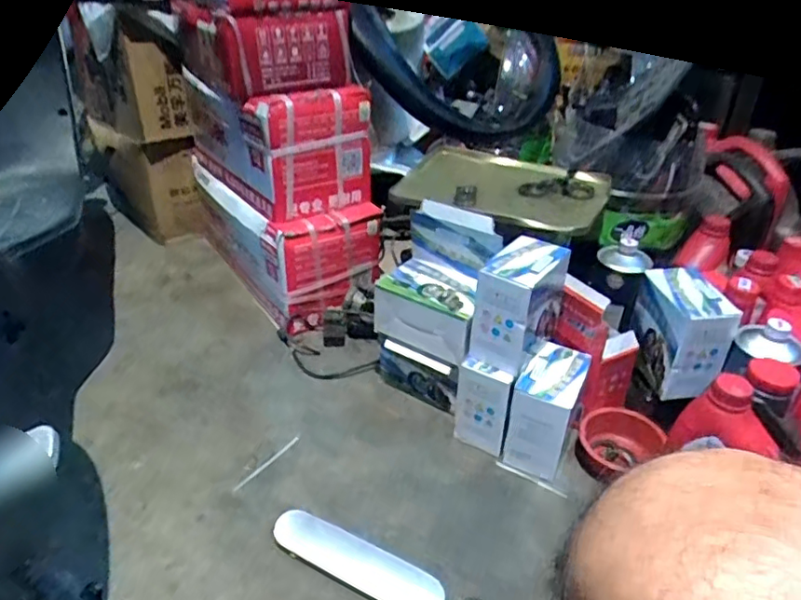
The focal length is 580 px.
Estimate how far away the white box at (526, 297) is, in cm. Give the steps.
Opposite edges: (537, 239), (498, 368)
Real span: about 18.4 cm
Span in pixels = sqrt((537 - 498)^2 + (368 - 239)^2) = 135 px
Distance from the camera = focal length * real span / span in pixels = 580 * 18.4 / 135 = 79.1 cm
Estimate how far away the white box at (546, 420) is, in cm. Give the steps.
Opposite edges: (563, 346), (524, 473)
Real span: about 18.8 cm
Span in pixels = sqrt((563 - 524)^2 + (473 - 346)^2) = 133 px
Distance from the camera = focal length * real span / span in pixels = 580 * 18.8 / 133 = 82.0 cm
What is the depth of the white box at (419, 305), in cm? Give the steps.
Opposite edges: (374, 290), (471, 323)
Real span: about 15.4 cm
Span in pixels = sqrt((471 - 374)^2 + (323 - 290)^2) = 102 px
Distance from the camera = focal length * real span / span in pixels = 580 * 15.4 / 102 = 87.6 cm
